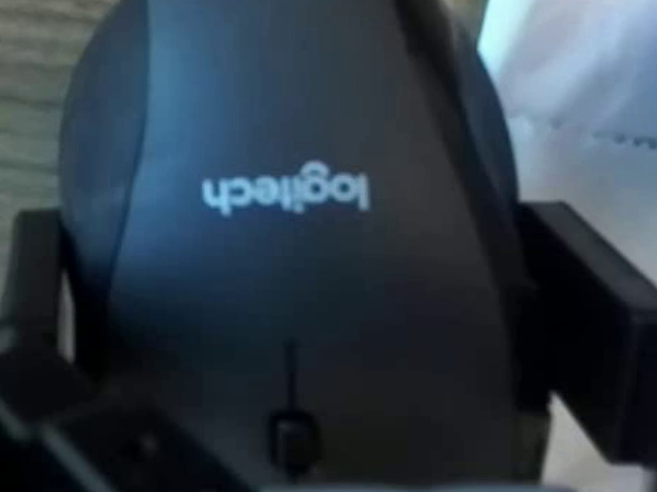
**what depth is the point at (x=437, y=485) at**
Depth: 0.134 meters.

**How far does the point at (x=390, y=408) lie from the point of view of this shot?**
Estimated at 0.132 meters.

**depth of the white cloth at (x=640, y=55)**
It's 0.201 meters away.

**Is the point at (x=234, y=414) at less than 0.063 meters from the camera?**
no

